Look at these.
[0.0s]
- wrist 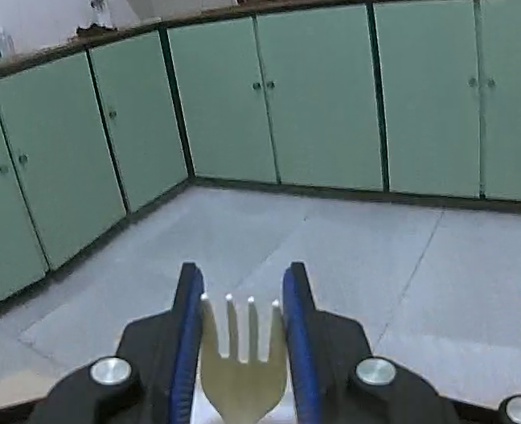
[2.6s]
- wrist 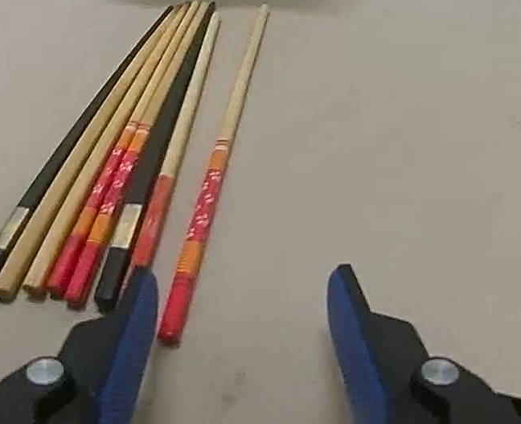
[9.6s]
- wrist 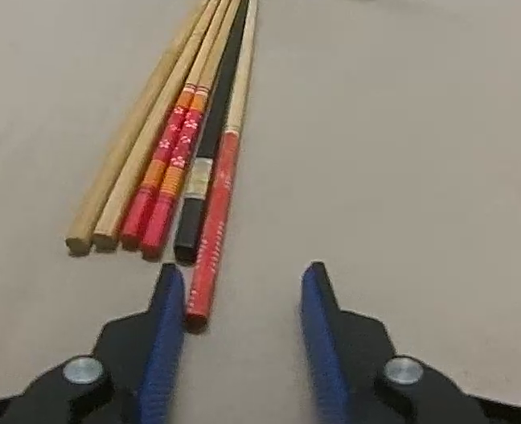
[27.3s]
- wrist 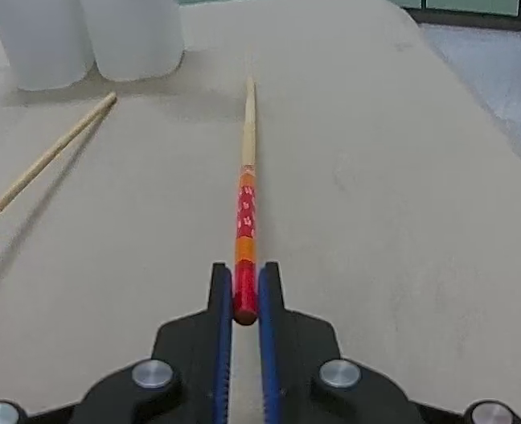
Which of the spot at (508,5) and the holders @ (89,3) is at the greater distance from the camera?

spot at (508,5)

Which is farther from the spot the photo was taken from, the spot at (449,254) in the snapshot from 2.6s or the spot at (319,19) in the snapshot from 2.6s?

spot at (319,19) in the snapshot from 2.6s

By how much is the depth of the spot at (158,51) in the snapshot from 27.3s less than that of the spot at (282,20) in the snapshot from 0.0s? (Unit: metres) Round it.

1.4

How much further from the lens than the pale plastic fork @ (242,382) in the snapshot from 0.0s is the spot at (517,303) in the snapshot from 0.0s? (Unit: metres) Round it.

1.1

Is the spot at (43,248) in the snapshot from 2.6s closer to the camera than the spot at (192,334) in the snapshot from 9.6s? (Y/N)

N

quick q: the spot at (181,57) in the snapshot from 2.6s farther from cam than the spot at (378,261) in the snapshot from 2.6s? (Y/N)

Y

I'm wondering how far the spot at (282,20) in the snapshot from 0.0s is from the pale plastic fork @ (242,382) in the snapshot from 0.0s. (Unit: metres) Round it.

1.7

